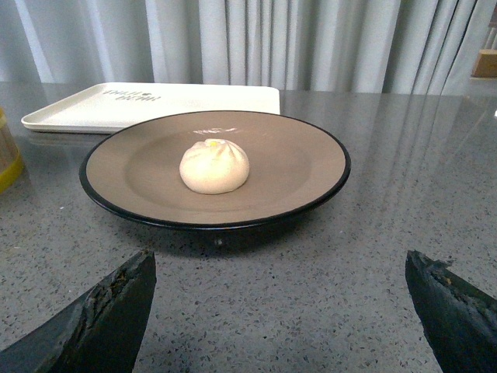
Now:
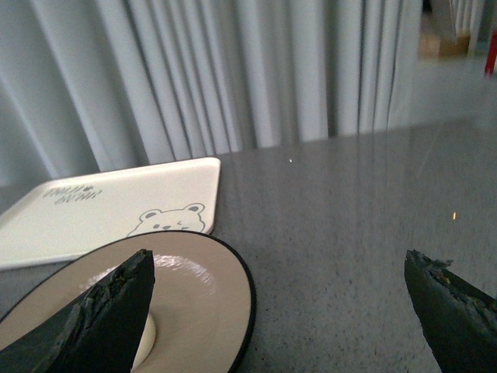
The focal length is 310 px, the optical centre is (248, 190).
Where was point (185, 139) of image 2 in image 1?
[245, 67]
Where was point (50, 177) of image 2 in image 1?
[108, 81]
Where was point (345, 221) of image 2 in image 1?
[405, 147]
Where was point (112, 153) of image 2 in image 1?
[171, 68]
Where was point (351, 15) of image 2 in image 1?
out of view
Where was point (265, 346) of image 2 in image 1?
[343, 208]
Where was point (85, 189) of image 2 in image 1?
[143, 94]
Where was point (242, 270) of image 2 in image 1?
[331, 139]
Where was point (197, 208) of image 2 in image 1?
hidden
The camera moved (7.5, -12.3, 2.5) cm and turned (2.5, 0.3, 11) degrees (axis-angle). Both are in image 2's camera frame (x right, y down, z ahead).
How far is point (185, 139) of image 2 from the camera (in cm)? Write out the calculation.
Same point in image 1: (245, 67)
Lens distortion: small
Without the rotation = (245, 67) rotated by (-2.5, -0.3, -11) degrees = (222, 85)
Shift in y = 85 - 139 = -54 px
Pixels from centre = 85 - 190 = -105 px
Depth = (focal length · move down - pixels from centre · move ahead) / shift = (310 · (-12.3) - (-105) · 2.5) / (-54) = (-3813 - (-262.5)) / (-54) = -3550.5 / (-54) = 65.8 cm
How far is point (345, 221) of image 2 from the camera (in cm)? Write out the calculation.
Same point in image 1: (405, 147)
Lens distortion: small
Without the rotation = (405, 147) rotated by (-2.5, -0.3, -11) degrees = (392, 132)
Shift in y = 132 - 221 = -89 px
Pixels from centre = 132 - 190 = -58 px
Depth = (focal length · move down - pixels from centre · move ahead) / shift = (310 · (-12.3) - (-58) · 2.5) / (-89) = (-3813 - (-145)) / (-89) = -3668 / (-89) = 41.2 cm
